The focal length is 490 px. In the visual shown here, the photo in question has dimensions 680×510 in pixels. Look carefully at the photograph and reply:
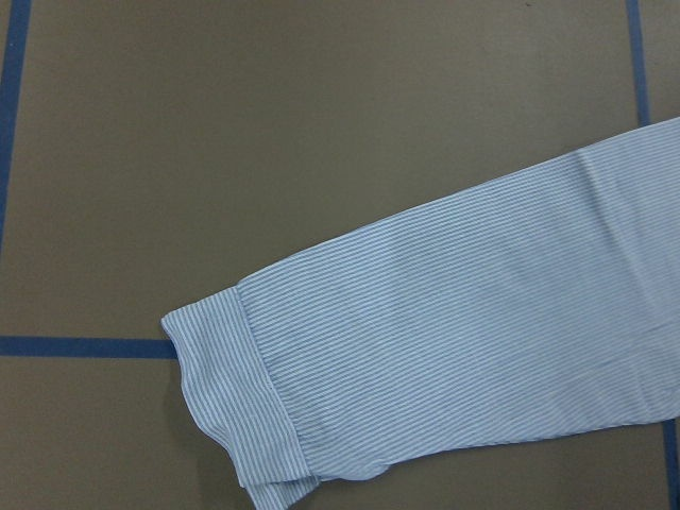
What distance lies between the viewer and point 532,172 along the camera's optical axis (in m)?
0.30

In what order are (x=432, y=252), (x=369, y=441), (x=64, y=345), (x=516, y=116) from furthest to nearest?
1. (x=516, y=116)
2. (x=432, y=252)
3. (x=369, y=441)
4. (x=64, y=345)

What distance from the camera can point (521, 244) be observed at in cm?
29.1

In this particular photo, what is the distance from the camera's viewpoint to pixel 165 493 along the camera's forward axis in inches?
9.10

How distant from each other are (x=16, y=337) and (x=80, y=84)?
5.03 inches

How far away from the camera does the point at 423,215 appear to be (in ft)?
0.92

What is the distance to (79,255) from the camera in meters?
0.24

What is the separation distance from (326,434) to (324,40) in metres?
0.21

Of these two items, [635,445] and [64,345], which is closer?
[64,345]

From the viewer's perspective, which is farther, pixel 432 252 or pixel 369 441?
pixel 432 252

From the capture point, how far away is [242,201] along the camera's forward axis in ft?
0.85

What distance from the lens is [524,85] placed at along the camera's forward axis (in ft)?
1.01

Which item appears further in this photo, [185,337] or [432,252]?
[432,252]

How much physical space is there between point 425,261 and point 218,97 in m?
0.14

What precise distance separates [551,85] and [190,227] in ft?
0.78

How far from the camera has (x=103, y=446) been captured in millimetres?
228

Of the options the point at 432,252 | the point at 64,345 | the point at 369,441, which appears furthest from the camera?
the point at 432,252

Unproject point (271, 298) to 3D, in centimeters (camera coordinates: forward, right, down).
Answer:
(25.2, -3.5, 2.1)

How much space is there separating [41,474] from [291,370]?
0.395 feet

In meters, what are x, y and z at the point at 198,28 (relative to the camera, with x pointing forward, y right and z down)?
(0.267, -0.077, -0.124)

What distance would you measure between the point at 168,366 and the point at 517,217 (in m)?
0.21

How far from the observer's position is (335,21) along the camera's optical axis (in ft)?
0.94

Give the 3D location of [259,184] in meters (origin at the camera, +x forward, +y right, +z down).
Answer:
(0.262, -0.043, -0.039)
